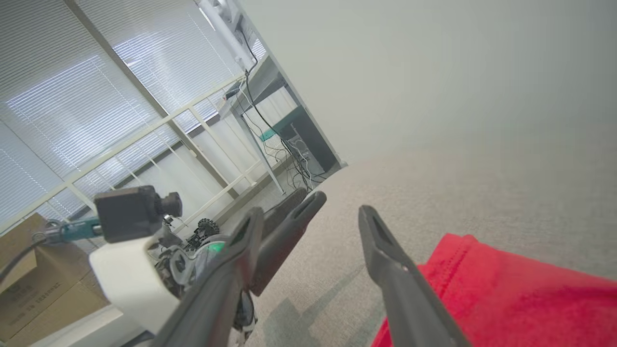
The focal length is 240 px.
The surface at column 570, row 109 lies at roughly 404 mm from the camera.
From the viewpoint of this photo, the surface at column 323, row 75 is 783 mm away.
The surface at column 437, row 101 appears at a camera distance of 578 mm.
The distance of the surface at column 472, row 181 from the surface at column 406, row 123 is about 411 mm.
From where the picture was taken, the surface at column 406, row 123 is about 677 mm away.
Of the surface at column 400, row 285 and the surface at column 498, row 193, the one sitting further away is the surface at column 498, row 193.
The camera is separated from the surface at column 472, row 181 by 315 mm.
